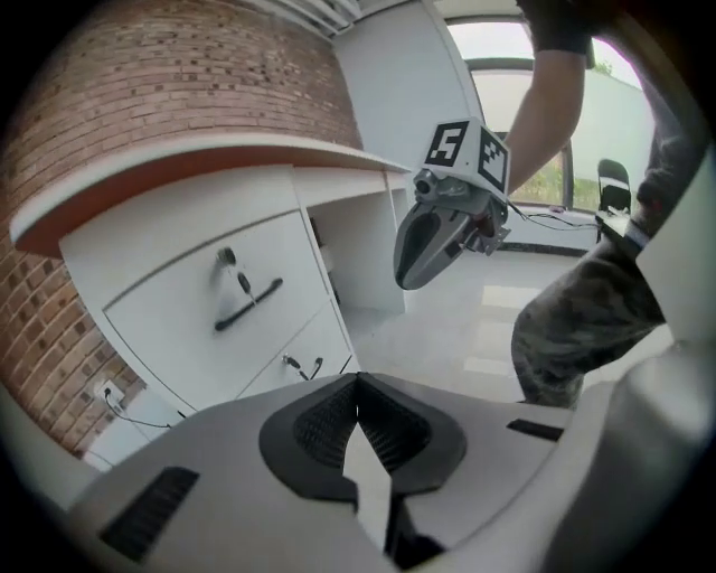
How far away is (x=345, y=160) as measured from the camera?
0.33m

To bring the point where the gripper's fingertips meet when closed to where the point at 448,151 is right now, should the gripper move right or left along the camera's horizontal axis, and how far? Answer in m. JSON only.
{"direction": "right", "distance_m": 0.089}

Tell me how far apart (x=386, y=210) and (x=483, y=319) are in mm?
747

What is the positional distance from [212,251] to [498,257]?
6.040 ft

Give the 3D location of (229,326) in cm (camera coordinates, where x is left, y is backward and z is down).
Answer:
(16.7, -18.7, 5.0)

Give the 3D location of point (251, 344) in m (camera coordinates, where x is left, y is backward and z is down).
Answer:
(0.153, -0.213, 0.081)

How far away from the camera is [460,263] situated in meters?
1.34

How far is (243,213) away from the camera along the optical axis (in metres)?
0.19

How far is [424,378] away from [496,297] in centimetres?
72.7

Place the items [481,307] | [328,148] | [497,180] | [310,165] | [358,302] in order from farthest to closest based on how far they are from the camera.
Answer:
[358,302] > [481,307] > [310,165] > [328,148] > [497,180]

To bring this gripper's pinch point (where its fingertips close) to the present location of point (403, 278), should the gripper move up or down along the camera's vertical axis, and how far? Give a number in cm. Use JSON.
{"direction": "up", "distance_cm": 6.4}

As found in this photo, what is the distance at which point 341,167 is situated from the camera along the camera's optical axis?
38.2 centimetres

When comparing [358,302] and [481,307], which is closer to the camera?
[481,307]

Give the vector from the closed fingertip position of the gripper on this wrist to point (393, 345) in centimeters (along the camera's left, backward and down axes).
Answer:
(-16.3, -68.6, 22.9)

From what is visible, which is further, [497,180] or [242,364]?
[242,364]

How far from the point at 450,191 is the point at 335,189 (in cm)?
29.4

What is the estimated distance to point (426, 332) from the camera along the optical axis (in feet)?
2.66

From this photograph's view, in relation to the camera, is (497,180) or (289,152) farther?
(289,152)

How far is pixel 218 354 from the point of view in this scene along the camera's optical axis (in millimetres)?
171

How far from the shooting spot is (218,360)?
171 mm

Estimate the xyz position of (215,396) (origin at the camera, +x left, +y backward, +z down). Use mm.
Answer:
(188, -160, 144)

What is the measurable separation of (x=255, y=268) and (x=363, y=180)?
1.455ft

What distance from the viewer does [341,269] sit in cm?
102.9

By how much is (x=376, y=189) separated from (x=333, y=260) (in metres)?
0.53

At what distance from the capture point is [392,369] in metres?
0.68

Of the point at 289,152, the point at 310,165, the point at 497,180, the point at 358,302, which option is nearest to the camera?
the point at 497,180

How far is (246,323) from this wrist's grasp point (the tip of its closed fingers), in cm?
19.0
